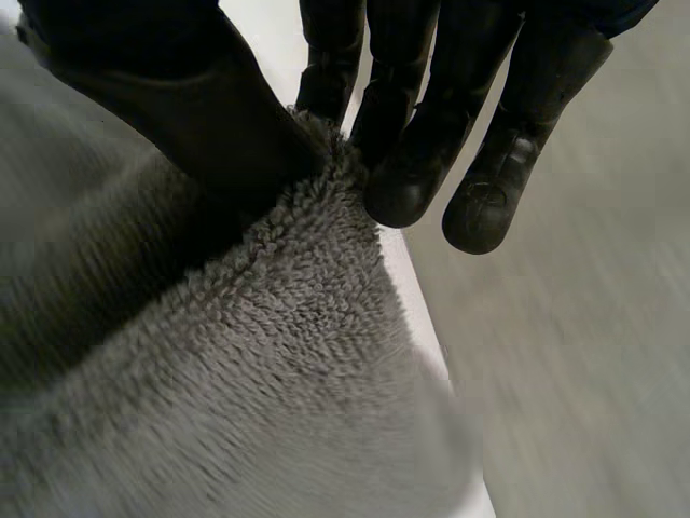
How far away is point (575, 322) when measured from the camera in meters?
0.568

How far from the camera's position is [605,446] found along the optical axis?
535 mm

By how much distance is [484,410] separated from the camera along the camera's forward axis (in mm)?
610

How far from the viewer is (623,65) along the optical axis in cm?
57.7

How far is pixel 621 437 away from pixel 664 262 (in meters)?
0.226

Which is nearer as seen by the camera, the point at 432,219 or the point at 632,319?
the point at 632,319

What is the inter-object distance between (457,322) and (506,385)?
0.363 feet

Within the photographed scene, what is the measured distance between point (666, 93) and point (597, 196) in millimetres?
153

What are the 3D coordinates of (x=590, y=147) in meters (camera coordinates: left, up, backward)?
(-0.345, 0.150, -0.584)

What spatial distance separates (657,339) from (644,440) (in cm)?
12.5

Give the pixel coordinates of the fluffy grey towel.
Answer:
(270, 356)

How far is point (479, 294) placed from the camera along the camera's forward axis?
0.633 meters

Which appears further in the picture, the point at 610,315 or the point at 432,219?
the point at 432,219

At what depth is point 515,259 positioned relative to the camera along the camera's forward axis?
2.011 feet

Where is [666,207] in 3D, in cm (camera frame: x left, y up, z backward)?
(-41.4, 6.1, -53.5)

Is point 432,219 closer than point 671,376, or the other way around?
point 671,376

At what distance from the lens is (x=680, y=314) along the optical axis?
1.681 ft

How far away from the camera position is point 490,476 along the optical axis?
59.5 cm
